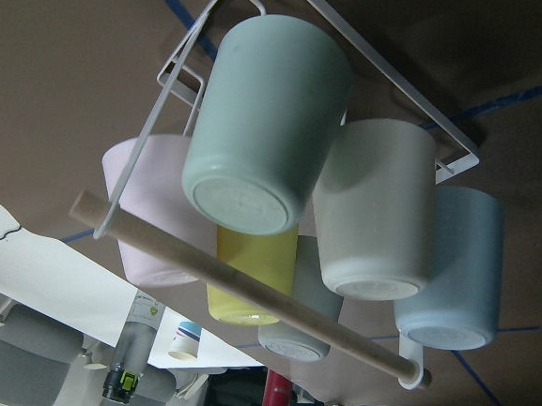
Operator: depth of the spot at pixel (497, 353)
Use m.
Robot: about 0.655 m
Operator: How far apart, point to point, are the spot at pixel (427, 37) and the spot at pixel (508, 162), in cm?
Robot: about 13.8 cm
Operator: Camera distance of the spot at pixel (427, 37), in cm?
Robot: about 28.3 cm
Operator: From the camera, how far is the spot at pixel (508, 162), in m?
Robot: about 0.354 m
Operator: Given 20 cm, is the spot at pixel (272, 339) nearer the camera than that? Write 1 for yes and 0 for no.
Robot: 0
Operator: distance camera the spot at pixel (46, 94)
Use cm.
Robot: about 38.8 cm
